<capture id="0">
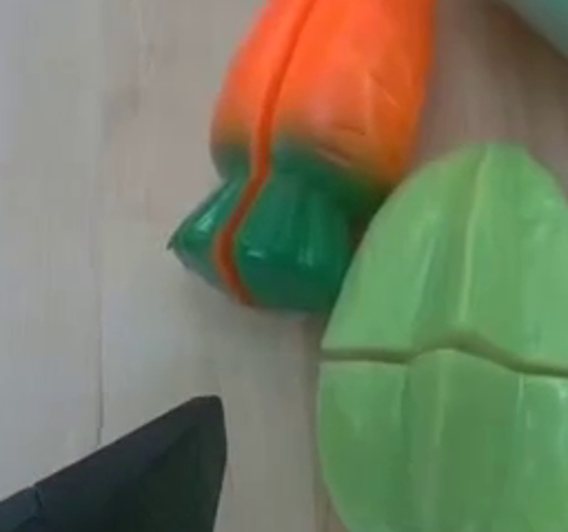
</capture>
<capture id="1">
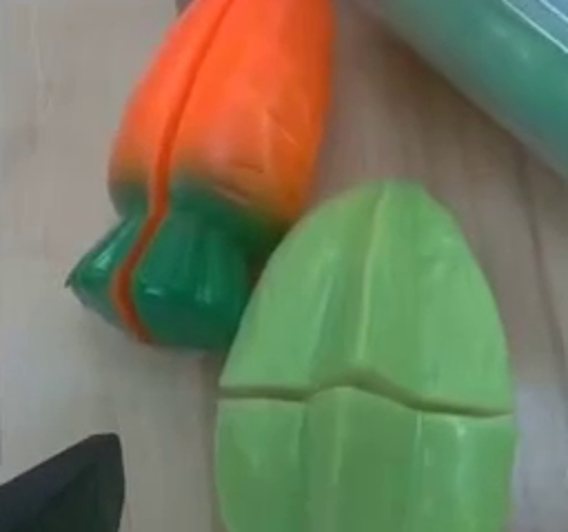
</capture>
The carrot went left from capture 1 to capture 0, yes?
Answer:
No.
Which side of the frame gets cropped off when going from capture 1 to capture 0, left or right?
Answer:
Right.
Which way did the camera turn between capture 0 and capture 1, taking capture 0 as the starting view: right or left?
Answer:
Right.
